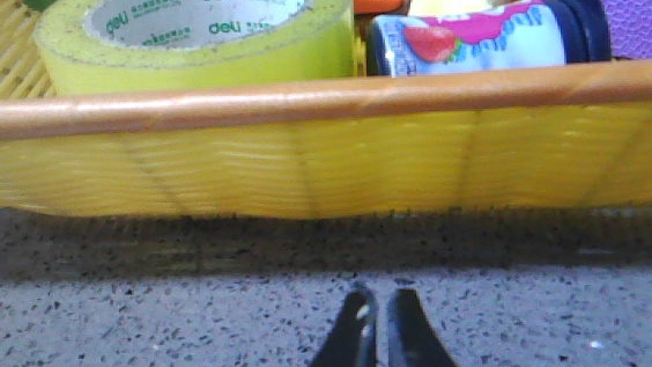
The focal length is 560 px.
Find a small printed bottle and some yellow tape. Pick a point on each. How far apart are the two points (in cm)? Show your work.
Small printed bottle: pixel (535, 31), depth ≈ 19.5 cm
Yellow tape: pixel (232, 21), depth ≈ 25.4 cm
Gap in the image plane ≈ 12.0 cm
Depth gap = 25.4 - 19.5 = 5.9 cm
Total distance = √(gap in the image plane² + depth gap²) = √(12.0² + 5.9²) = 13.4 cm
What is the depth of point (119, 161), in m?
0.152
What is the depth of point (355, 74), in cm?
21.6
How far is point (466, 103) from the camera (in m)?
0.128
